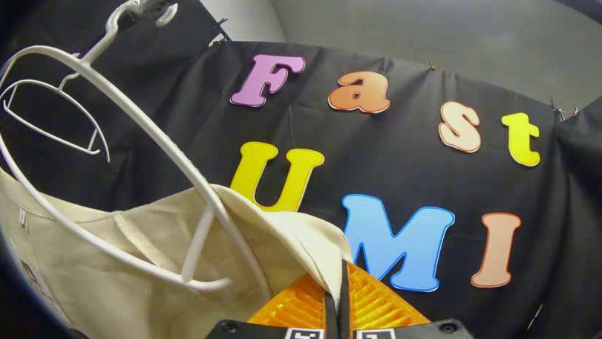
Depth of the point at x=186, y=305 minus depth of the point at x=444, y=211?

-46.4 centimeters

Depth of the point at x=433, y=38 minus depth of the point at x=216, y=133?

72.9 centimeters

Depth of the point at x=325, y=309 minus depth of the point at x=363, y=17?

-159.5 centimeters

